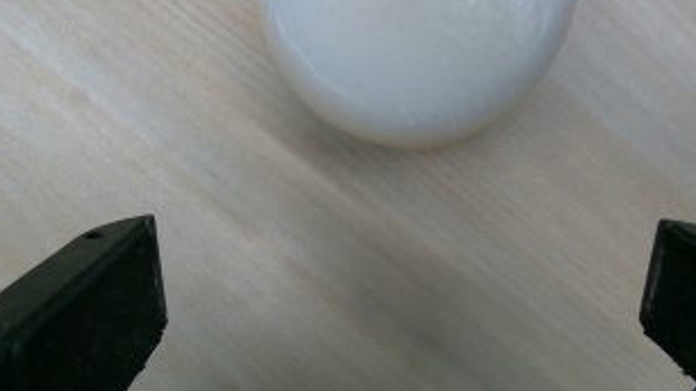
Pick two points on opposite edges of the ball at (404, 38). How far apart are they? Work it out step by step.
Actual size ~ 6.0 cm
Endpoints: (267, 38), (562, 38)
Apparent size = 562 - 267 = 295 px
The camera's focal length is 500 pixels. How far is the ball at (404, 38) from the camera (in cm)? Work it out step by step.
Distance = focal length * actual size / apparent size = 500 * 6.0 / 295 = 10.2 cm
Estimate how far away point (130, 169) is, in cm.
13.9
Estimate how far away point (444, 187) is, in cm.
13.9
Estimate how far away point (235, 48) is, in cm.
13.4
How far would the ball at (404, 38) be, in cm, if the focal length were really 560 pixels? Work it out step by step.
Distance = focal length * actual size / apparent size = 560 * 6.0 / 295 = 11.4 cm
